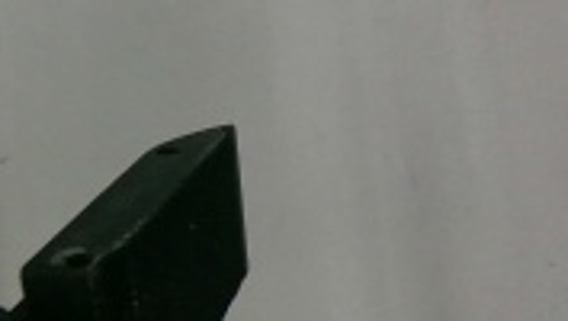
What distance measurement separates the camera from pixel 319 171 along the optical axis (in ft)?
0.71

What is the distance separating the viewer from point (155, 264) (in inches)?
3.20

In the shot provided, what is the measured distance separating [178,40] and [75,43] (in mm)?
31

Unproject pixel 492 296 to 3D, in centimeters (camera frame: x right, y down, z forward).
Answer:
(6.4, 4.2, 20.7)

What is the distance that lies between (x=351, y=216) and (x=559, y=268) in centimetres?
6.6

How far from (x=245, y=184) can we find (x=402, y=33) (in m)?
0.07

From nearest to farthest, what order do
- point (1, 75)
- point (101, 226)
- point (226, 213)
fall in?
point (101, 226)
point (226, 213)
point (1, 75)

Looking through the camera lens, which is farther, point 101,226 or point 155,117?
point 155,117

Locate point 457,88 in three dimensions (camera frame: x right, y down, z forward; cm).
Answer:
(5.4, -2.2, 21.2)

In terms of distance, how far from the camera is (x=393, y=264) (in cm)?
21.2

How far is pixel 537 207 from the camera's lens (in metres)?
0.21

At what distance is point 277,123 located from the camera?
0.722ft

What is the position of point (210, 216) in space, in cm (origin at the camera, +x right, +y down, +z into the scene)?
(-0.9, 0.7, 9.6)

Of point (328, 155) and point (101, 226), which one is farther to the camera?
point (328, 155)

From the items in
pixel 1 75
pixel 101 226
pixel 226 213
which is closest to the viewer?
pixel 101 226

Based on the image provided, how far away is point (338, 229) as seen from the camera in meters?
0.22

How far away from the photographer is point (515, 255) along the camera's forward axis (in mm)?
207

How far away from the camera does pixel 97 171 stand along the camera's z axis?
0.747 ft

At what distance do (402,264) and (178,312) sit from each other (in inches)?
5.33

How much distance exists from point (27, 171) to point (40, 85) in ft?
0.09

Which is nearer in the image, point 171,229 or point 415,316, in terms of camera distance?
point 171,229

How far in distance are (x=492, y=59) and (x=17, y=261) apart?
0.511ft

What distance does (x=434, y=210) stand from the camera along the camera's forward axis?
0.693 feet
